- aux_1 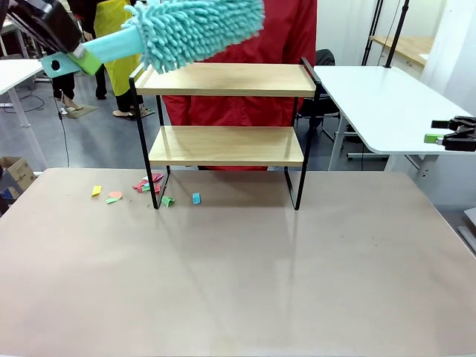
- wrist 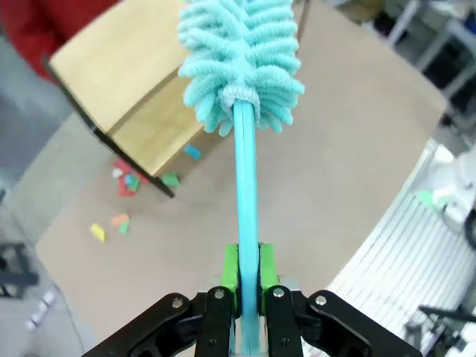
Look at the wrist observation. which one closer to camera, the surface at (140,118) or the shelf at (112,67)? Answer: The shelf at (112,67)
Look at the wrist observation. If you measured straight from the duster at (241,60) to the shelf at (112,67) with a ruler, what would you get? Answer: 0.271 m
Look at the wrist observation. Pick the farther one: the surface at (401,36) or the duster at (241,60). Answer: The surface at (401,36)
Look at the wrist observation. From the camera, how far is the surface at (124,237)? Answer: 0.587 m
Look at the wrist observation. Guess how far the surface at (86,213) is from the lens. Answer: 0.602 m
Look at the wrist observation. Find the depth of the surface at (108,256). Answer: 0.576 m
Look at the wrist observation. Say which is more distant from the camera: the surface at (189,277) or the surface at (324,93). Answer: The surface at (324,93)
